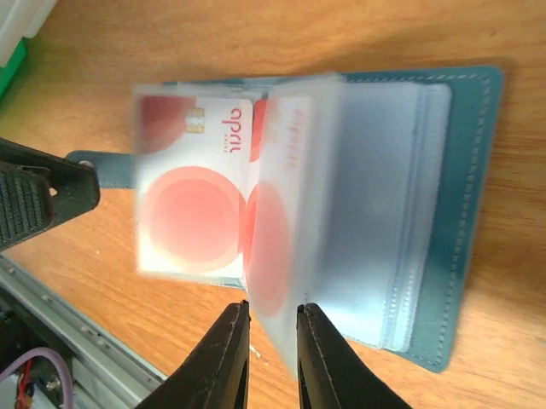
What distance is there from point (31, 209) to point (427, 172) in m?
0.12

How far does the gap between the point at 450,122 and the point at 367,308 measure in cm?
7.0

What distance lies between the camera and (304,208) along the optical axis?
109 mm

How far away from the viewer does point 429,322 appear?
0.12 m

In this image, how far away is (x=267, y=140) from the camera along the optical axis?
0.13 meters

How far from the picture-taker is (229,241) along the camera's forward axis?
161 millimetres

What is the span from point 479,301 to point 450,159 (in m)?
0.05

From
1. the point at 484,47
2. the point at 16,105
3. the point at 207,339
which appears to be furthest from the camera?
the point at 16,105

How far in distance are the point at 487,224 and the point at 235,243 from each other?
102 millimetres

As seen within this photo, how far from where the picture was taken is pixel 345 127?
119 mm

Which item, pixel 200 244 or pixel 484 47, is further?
pixel 200 244

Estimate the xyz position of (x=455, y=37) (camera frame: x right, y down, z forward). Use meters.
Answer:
(0.060, -0.053, 0.107)

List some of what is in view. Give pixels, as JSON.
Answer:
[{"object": "lifted clear sleeve page", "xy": [291, 213]}]

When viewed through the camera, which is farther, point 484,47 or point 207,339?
point 484,47

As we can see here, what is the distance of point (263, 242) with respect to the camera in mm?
134

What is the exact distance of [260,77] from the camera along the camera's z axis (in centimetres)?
15.1

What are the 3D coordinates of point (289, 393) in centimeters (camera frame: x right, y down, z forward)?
(1.0, 9.7, 16.8)

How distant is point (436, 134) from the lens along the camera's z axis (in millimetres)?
106
